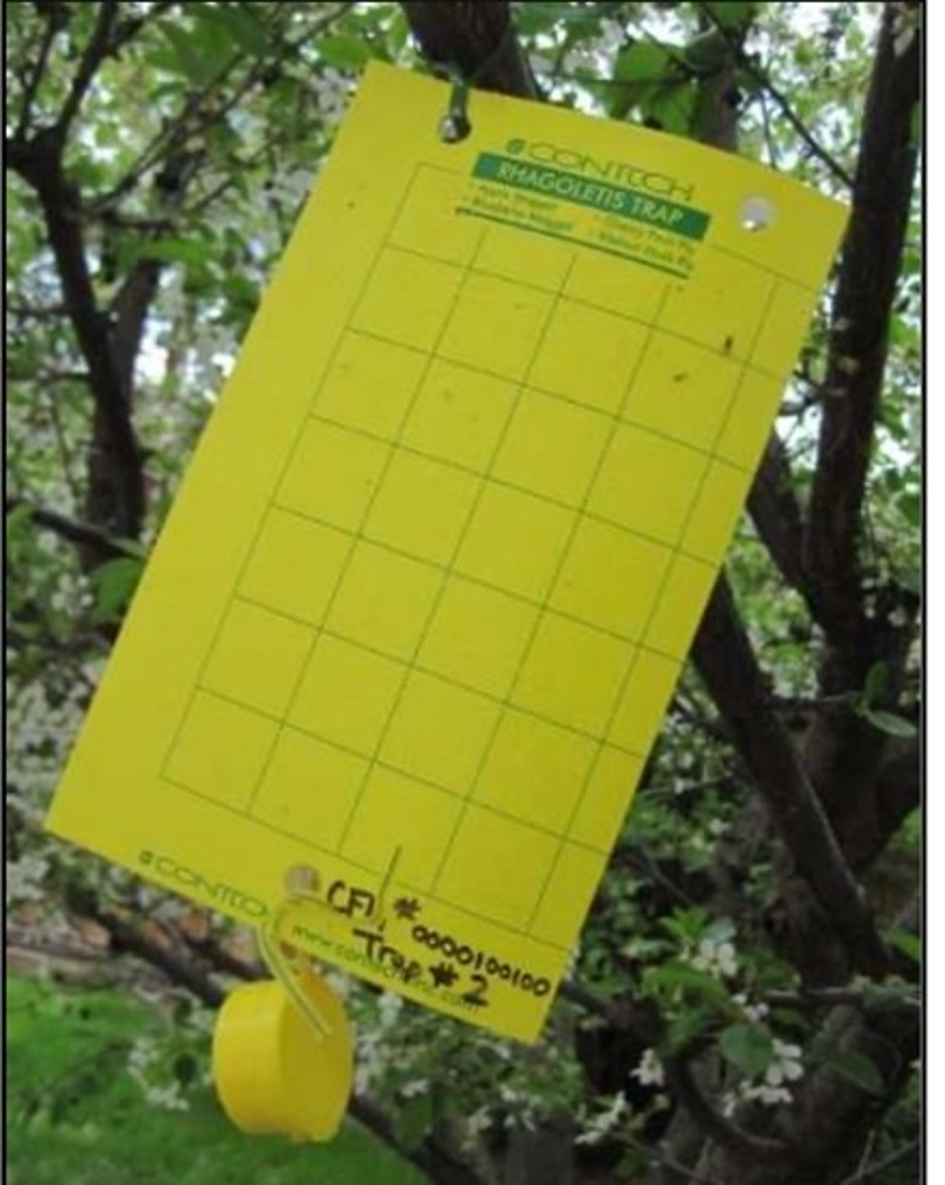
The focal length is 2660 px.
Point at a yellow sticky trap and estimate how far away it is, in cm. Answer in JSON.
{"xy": [455, 539], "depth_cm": 69.6}
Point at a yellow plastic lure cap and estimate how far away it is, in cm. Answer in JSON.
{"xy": [283, 1061], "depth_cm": 67.9}
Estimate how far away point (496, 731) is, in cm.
68.4
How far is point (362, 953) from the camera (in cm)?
67.7
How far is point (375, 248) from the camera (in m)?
0.720
